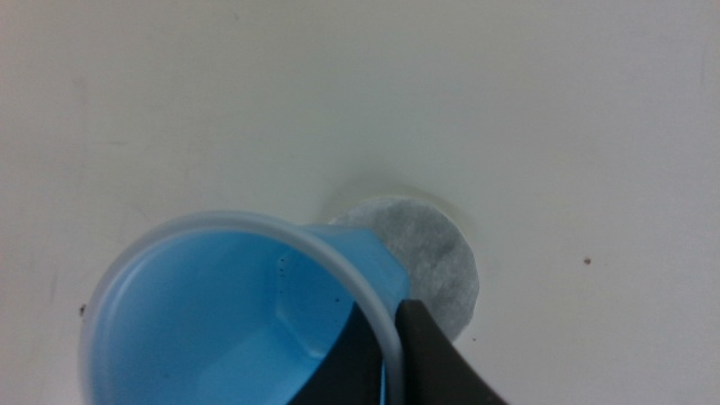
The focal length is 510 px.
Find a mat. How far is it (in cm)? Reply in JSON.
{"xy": [433, 261], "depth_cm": 25.8}
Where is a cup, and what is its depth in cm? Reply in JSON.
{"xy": [225, 321], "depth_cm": 16.4}
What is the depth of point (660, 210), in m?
0.25
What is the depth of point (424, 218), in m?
0.26
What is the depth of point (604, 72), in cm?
24.9
